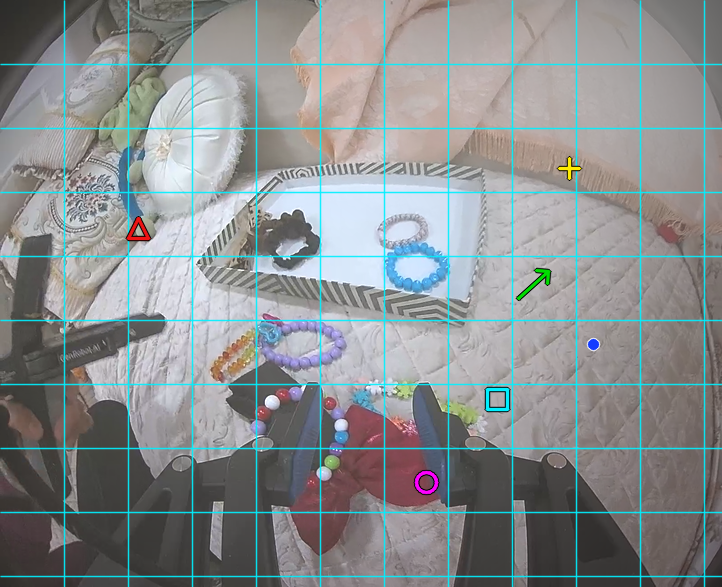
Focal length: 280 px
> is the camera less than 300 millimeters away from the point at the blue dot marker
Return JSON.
{"estimate": true}
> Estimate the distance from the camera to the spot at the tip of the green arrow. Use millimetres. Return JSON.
{"estimate_mm": 233}
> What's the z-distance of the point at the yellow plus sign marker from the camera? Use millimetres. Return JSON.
{"estimate_mm": 277}
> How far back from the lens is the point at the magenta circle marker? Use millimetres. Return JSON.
{"estimate_mm": 143}
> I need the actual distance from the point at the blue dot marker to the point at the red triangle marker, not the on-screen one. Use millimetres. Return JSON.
{"estimate_mm": 864}
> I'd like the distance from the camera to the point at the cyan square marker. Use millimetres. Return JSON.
{"estimate_mm": 182}
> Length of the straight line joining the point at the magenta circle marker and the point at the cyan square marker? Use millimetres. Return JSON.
{"estimate_mm": 82}
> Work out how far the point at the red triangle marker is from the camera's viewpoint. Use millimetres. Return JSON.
{"estimate_mm": 501}
